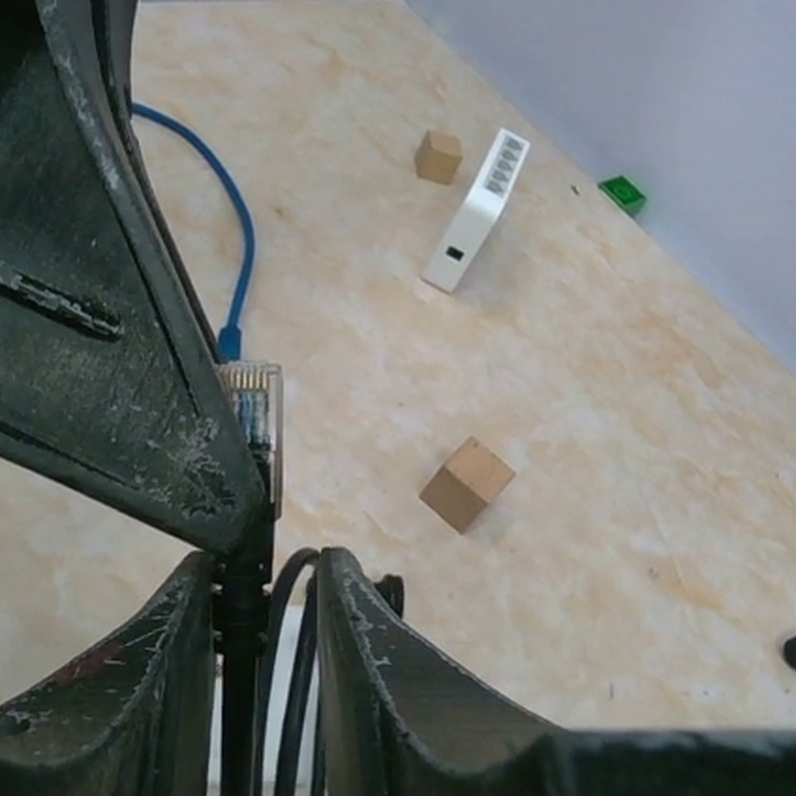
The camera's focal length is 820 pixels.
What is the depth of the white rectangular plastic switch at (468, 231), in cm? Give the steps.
Actual span ≈ 11.0 cm
Opposite edges: (438, 286), (520, 138)
Span in the image = √((520 − 438)² + (286 − 138)²) = 169 px
Depth = focal length × actual span ÷ span in the image = 820 × 11.0 ÷ 169 = 53.4 cm
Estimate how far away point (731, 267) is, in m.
0.64
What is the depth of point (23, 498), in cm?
34.9
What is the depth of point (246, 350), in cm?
43.9
